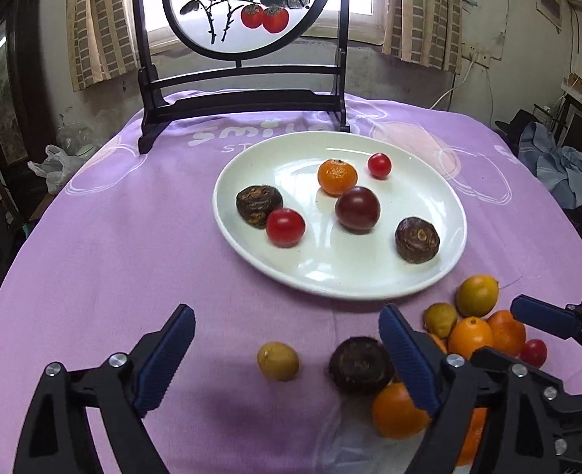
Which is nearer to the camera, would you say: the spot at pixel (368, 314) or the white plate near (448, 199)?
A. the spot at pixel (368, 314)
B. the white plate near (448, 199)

A

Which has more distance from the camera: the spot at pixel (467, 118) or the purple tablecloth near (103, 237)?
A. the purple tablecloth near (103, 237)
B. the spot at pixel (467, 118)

B

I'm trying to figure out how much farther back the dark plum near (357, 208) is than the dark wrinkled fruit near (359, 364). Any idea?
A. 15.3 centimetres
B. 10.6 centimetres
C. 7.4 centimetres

C

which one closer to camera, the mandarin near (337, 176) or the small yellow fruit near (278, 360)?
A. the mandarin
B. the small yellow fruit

B

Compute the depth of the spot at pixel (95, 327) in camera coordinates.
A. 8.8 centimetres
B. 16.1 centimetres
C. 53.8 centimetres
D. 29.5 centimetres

B

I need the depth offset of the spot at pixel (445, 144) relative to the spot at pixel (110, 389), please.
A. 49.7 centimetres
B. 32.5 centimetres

B

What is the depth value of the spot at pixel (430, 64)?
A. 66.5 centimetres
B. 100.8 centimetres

A

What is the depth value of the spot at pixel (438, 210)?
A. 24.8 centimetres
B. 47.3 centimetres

A

